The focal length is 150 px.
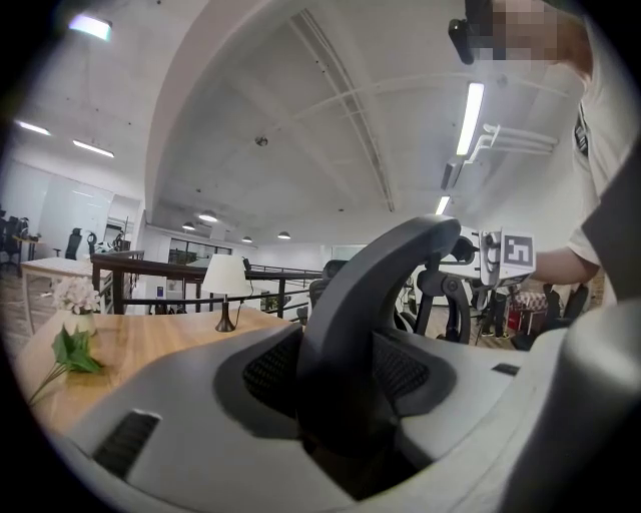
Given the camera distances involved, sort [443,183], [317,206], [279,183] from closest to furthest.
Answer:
[443,183] < [279,183] < [317,206]

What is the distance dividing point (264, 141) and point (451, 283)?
2.683m

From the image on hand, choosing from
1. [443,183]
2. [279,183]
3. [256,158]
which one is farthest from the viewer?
[279,183]

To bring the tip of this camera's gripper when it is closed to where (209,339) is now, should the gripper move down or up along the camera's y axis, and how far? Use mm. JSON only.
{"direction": "down", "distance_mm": 327}

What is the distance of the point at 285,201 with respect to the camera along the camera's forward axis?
5397mm

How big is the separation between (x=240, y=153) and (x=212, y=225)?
4.100 m

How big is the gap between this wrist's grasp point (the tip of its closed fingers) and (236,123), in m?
3.543

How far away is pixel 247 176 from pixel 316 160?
2.128m

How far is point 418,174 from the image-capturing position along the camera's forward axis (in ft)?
10.289

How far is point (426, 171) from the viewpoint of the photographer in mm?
2957

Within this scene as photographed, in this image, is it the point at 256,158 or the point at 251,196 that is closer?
the point at 256,158

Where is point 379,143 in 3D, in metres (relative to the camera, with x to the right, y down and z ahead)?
(0.947, -2.057, 2.415)

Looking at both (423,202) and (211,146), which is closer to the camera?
(211,146)

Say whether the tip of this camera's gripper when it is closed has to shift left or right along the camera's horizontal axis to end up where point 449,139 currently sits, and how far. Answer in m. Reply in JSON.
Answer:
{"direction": "right", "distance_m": 2.161}

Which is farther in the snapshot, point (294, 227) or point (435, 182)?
point (294, 227)

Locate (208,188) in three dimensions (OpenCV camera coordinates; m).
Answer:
(-4.065, -2.152, 4.089)

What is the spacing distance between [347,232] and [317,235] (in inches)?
45.92

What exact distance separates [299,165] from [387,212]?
3524mm

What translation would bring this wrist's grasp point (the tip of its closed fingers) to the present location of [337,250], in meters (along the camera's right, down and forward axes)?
(0.312, -0.106, 5.768)

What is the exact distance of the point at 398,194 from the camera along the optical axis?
424.5 centimetres

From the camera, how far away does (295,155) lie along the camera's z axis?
3065 millimetres

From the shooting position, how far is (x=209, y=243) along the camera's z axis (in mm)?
5614

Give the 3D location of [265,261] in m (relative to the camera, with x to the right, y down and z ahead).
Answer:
(-2.831, 0.392, 6.469)

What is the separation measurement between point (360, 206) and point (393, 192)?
163.1 centimetres

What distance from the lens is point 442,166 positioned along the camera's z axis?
262.1 cm

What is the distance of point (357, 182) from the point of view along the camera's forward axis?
4.060 meters

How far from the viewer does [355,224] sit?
5.623 meters
